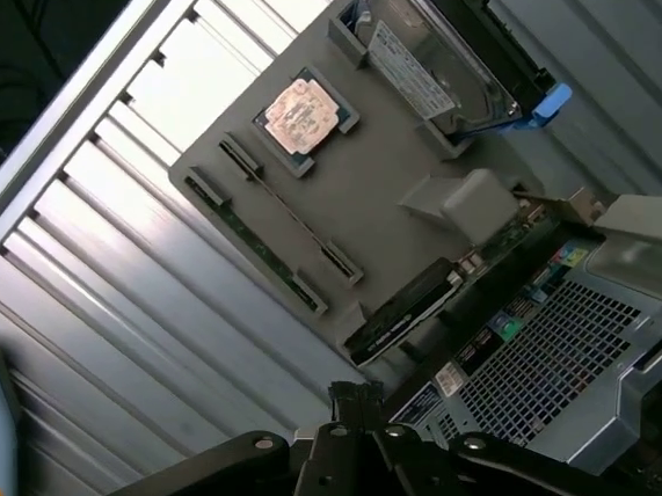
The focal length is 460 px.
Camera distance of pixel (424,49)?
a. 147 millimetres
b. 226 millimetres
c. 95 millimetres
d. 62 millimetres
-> b.
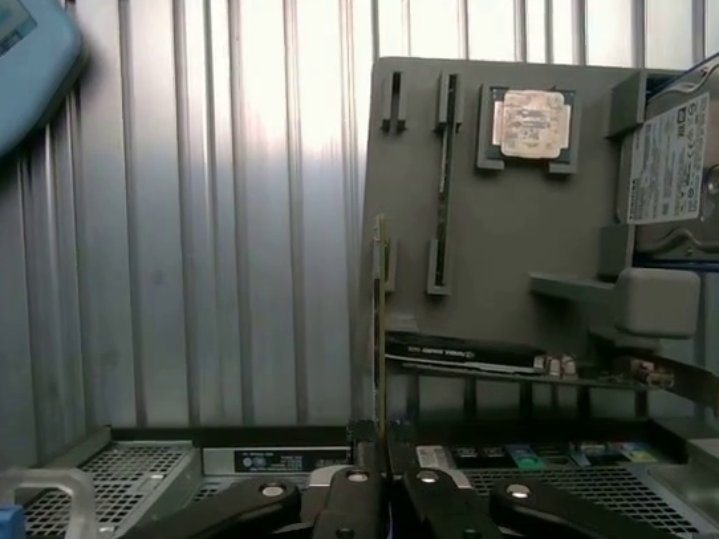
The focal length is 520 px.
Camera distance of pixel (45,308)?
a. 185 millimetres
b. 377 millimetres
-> b.
